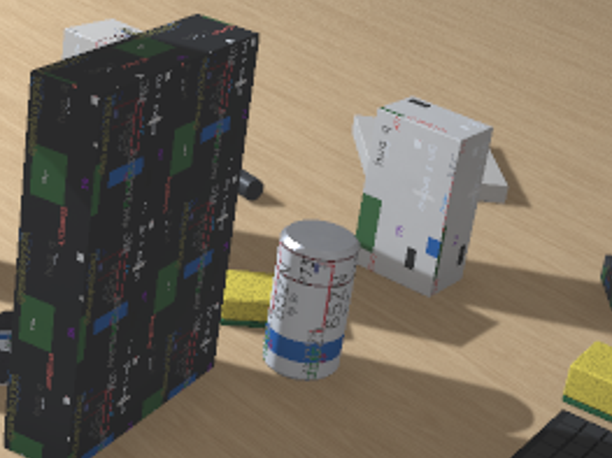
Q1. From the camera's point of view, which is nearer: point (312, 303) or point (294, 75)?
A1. point (312, 303)

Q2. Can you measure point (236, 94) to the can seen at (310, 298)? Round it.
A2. approximately 7 inches

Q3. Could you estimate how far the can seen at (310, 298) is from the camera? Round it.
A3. approximately 46 inches

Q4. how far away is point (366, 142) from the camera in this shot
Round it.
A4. approximately 65 inches

